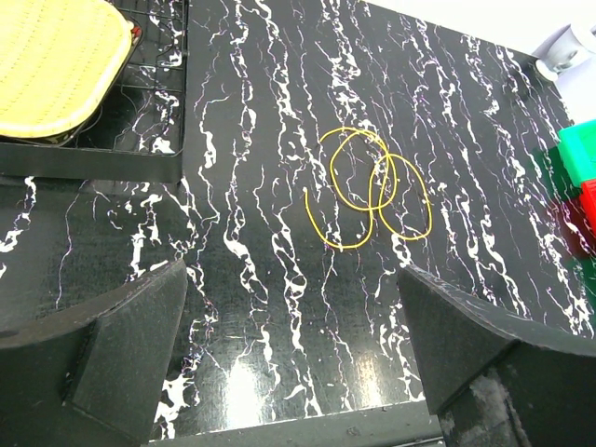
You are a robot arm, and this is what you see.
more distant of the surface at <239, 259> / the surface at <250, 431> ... The surface at <239, 259>.
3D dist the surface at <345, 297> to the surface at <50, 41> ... 16.5in.
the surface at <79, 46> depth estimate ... 15.0in.
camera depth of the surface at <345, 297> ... 16.5in.
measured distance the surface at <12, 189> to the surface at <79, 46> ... 6.5in.
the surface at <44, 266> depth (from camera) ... 12.7in.
